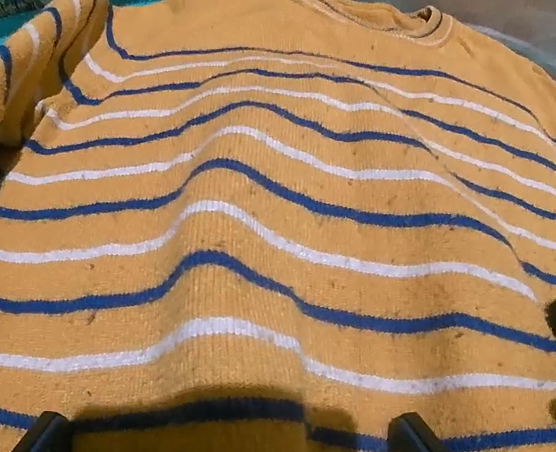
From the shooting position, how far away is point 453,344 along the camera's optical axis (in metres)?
0.108

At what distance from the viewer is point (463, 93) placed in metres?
0.201

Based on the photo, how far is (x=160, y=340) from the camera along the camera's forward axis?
0.329 feet

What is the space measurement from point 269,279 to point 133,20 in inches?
9.86

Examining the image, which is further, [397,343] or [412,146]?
[412,146]

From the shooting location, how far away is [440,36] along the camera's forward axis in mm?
271

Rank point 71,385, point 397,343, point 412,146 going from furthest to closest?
point 412,146
point 397,343
point 71,385

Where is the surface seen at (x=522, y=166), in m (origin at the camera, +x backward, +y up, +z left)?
(-0.183, 0.042, -0.142)

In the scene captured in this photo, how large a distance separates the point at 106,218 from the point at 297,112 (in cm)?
9.0

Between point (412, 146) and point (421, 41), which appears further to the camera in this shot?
point (421, 41)

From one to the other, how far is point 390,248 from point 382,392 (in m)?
0.052

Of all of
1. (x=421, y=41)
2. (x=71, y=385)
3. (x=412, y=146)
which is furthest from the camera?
(x=421, y=41)

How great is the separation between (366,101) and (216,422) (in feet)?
0.510

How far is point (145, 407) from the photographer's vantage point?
0.294 ft

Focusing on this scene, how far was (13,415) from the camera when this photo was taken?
8.2 cm

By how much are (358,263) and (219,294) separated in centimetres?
5.5

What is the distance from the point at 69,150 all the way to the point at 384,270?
0.476 ft

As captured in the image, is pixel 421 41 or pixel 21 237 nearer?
pixel 21 237

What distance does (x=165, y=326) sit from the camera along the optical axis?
3.95 inches

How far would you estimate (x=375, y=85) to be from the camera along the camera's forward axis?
7.79 inches

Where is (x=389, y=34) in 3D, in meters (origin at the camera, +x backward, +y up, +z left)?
(-0.253, 0.149, -0.087)

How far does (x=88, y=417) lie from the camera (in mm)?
87

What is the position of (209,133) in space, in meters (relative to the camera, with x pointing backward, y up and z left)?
(-0.144, 0.037, 0.026)
